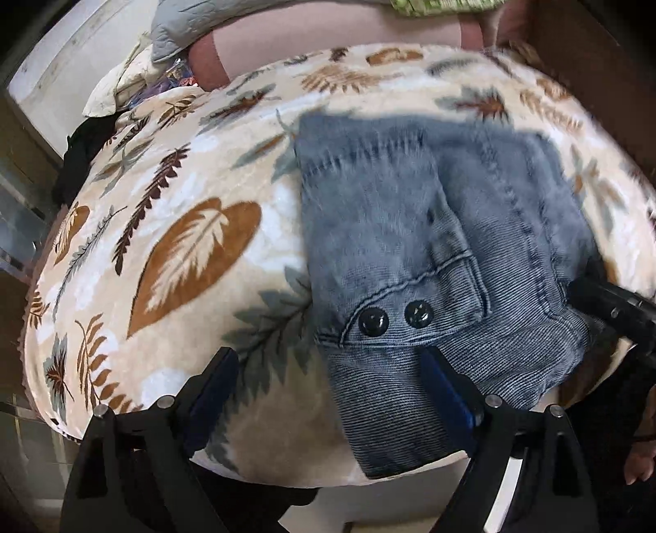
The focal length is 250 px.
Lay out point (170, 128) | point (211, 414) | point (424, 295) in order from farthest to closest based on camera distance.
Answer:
1. point (170, 128)
2. point (424, 295)
3. point (211, 414)

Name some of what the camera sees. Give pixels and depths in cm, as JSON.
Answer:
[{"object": "cream fleece blanket", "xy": [245, 122], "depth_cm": 29.6}]

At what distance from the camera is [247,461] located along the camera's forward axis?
138 mm

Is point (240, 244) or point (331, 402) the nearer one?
point (331, 402)

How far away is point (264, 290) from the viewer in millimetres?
174

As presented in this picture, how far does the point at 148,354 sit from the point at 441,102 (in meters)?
0.439

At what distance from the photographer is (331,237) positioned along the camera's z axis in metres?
0.141

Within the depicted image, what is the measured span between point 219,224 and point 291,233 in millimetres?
76

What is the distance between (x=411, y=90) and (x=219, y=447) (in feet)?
1.516

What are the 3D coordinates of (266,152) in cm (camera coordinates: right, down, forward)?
(-6.8, -14.6, 25.1)

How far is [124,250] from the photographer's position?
231 millimetres

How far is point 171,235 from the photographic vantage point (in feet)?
0.723

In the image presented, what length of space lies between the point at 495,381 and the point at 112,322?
0.318 metres

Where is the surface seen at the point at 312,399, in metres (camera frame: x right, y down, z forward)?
(-0.009, 0.072, 0.143)

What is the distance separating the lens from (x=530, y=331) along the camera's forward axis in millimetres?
93

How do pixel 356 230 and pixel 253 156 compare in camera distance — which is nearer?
pixel 356 230

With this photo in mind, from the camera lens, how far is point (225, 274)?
0.186 metres

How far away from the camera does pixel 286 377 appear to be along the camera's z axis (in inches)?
5.90
